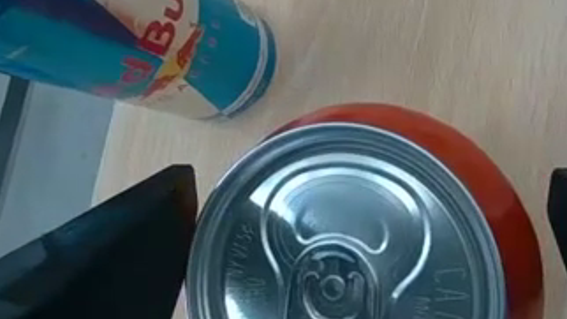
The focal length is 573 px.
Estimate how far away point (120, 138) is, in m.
0.248
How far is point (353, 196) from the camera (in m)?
0.090
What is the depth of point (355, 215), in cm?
8.9
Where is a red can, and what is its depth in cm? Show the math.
Location: (361, 263)
Endpoints: (193, 252), (539, 252)
Span in pixels = 539 - 193 = 346 px
True span ≈ 5.7 cm
Depth = focal length × true span / span in pixels = 573 × 5.7 / 346 = 9.4 cm
